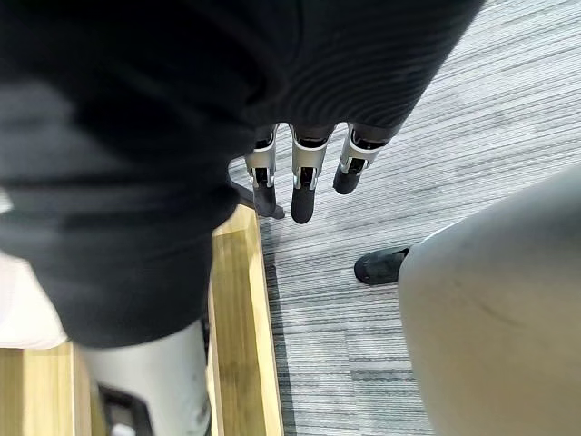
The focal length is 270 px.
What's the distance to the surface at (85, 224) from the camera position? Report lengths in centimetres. Maybe 4.5 cm.
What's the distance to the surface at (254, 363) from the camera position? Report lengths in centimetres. About 51.1 cm.
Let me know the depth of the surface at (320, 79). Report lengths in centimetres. Roughly 6.3 cm from the viewpoint.
